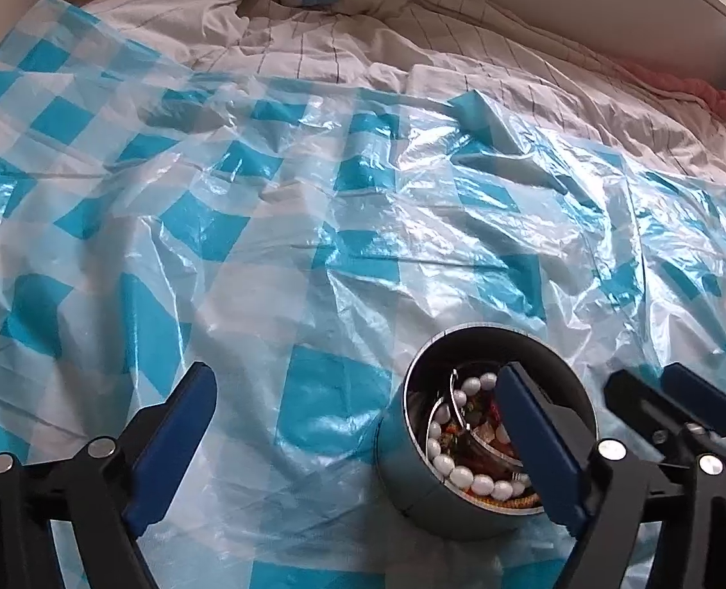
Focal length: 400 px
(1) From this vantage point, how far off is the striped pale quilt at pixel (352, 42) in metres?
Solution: 0.603
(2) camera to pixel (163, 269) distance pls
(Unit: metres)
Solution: 0.213
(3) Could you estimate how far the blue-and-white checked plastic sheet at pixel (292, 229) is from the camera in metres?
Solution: 0.269
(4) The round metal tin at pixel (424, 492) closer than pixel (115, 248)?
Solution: Yes
